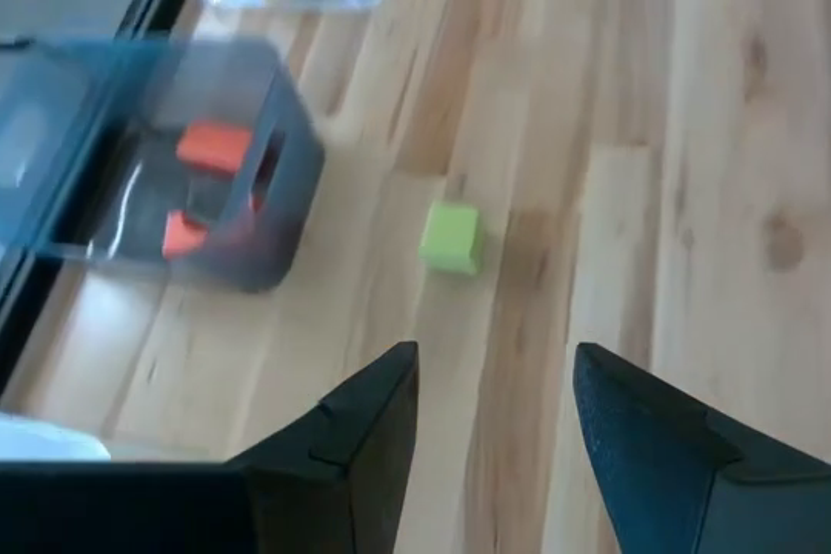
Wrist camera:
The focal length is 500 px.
Query: Would the light green cube make it through a 2 cm-wide passage? Write 1 for yes and 0 for no.
Result: 0
Query: I'd like the distance from the camera to the light green cube. Answer in centimetres.
Result: ~27.1 cm.
